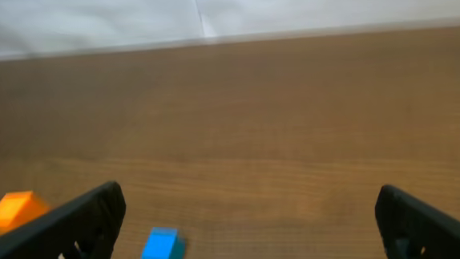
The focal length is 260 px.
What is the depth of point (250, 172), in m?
0.31
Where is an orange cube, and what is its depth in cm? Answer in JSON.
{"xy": [18, 209], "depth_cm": 21.4}
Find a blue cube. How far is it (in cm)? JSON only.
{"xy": [163, 244], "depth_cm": 23.0}
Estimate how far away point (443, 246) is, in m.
0.07
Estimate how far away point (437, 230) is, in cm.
6.8
